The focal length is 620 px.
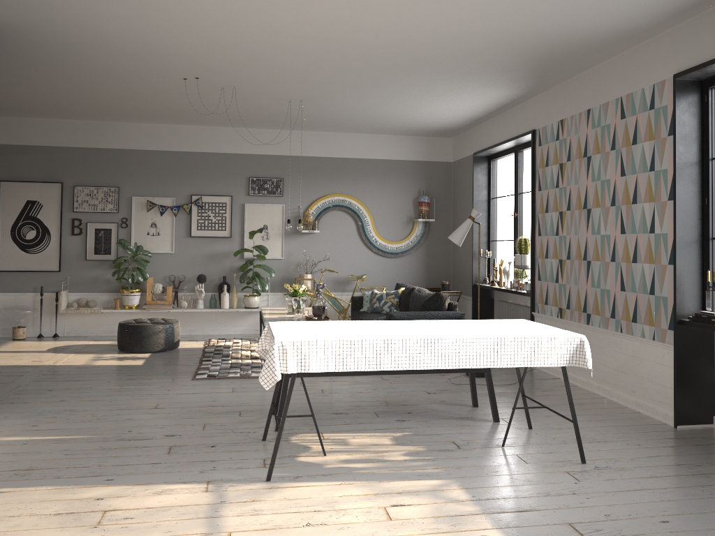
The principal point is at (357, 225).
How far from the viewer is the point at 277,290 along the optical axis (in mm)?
9063

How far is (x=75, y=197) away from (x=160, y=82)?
2966 millimetres

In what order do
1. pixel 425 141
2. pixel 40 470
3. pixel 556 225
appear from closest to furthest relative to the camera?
pixel 40 470 < pixel 556 225 < pixel 425 141

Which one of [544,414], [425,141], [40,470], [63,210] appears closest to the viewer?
[40,470]

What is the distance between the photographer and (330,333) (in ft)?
12.0

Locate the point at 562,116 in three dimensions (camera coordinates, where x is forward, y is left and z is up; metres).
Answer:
(6.31, -2.09, 1.11)

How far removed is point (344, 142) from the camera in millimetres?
9304

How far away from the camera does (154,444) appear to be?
4.01 meters

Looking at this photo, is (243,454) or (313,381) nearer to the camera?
(243,454)

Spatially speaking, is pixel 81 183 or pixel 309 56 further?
pixel 81 183

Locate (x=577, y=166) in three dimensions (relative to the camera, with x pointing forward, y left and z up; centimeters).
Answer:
(600, -214, 58)

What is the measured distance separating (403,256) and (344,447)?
553 cm

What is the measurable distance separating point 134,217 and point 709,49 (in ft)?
23.6

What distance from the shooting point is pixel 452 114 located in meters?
7.93

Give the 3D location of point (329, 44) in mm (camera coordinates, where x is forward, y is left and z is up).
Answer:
(5205, 232, 1530)

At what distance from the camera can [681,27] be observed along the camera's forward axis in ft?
15.1

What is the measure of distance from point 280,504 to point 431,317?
149 inches

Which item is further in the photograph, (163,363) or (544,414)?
(163,363)

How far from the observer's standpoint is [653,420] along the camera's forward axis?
472 cm

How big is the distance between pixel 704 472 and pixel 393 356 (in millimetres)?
1968

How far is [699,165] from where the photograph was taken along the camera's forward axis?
15.2 feet

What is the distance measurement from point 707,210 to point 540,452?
86.9 inches

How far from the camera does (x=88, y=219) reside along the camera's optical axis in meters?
8.61
